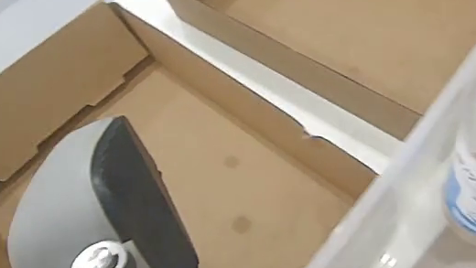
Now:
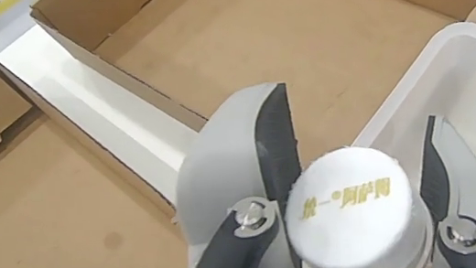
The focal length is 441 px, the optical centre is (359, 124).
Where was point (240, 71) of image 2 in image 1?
[323, 33]
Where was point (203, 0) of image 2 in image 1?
out of view
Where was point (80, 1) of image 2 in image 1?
out of view
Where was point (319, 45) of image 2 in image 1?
[388, 14]
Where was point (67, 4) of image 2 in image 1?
out of view
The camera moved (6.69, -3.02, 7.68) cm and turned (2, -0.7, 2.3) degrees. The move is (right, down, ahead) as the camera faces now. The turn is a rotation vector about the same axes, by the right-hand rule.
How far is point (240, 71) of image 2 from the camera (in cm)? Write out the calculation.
In image 1: (323, 33)
Lens distortion: small
Without the rotation = (323, 33) rotated by (-2, 0.7, -2.3) degrees = (325, 50)
Parallax in x = 325 − 240 = 85 px
Pixels from centre = 325 − 359 = -34 px
Depth = (focal length × move right − pixels from centre × move ahead) ÷ parallax = (441 × 6.69 − (-34) × 7.68) ÷ 85 = (2950.29 − (-261.12)) ÷ 85 = 3211.41 ÷ 85 = 37.8 cm
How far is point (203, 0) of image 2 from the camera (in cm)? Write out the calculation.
In image 1: out of view, so can't triangulate
Depth by eye ≈ 42.6 cm
